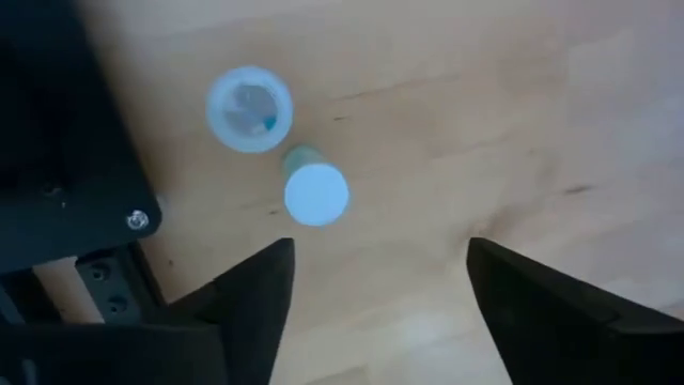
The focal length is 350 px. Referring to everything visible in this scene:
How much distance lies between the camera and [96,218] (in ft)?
0.531

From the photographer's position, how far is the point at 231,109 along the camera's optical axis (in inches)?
4.91

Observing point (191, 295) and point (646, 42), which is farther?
point (646, 42)

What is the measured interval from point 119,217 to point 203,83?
0.254 feet

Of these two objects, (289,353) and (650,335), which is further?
(289,353)

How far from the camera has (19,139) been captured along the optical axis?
12.3 centimetres

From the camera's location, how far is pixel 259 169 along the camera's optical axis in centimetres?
19.5

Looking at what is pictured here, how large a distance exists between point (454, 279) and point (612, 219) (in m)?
0.134

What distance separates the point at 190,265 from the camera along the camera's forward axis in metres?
0.204

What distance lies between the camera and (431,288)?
247 mm

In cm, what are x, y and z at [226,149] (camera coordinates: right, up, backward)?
(-6.5, 2.5, -18.8)

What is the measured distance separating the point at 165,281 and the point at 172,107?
0.102 meters

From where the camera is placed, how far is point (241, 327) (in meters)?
0.068

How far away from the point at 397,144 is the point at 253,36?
98 millimetres

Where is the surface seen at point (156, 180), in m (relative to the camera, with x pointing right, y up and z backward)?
(-0.102, 0.008, -0.185)

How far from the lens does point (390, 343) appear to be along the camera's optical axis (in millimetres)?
255

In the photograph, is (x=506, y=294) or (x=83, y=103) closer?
(x=506, y=294)

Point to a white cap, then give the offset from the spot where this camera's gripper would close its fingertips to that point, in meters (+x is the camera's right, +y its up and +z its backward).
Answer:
(315, 195), offset (-0.022, 0.019, -0.032)
